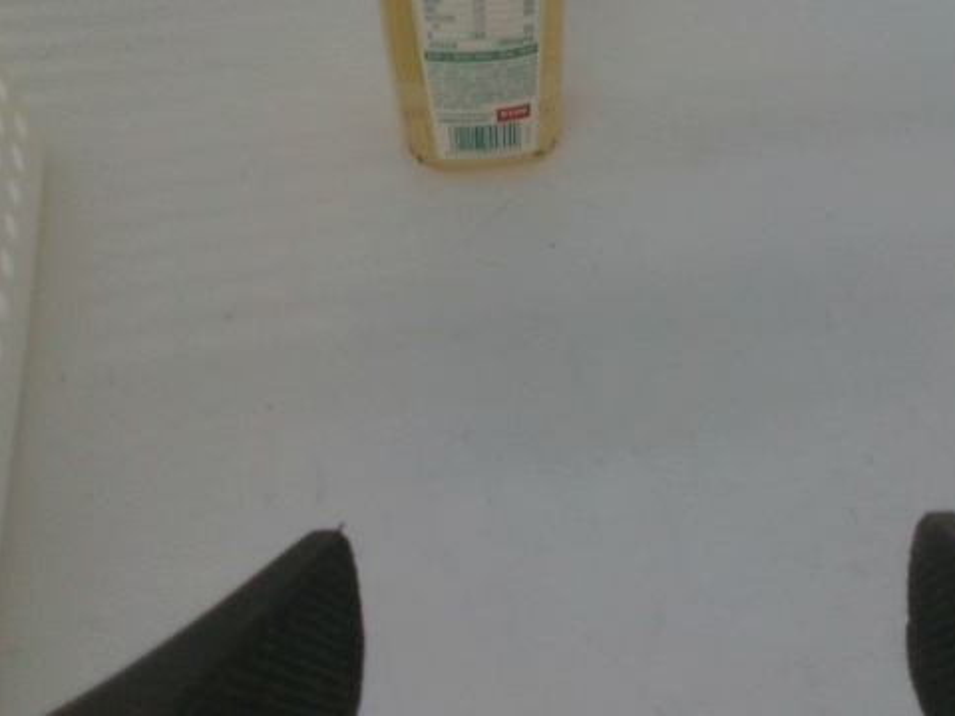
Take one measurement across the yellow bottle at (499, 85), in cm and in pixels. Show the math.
Actual size: about 5.6 cm
Edge pixels: (396, 85), (562, 85)
Apparent size = 562 - 396 = 166 px
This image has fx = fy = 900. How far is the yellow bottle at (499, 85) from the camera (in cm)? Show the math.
Depth = focal length * actual size / apparent size = 900 * 5.6 / 166 = 30.4 cm
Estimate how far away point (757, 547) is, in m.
0.27
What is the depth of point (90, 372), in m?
0.29
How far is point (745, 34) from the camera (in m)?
0.40
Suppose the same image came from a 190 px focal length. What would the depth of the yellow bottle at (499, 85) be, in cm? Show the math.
Depth = focal length * actual size / apparent size = 190 * 5.6 / 166 = 6.4 cm
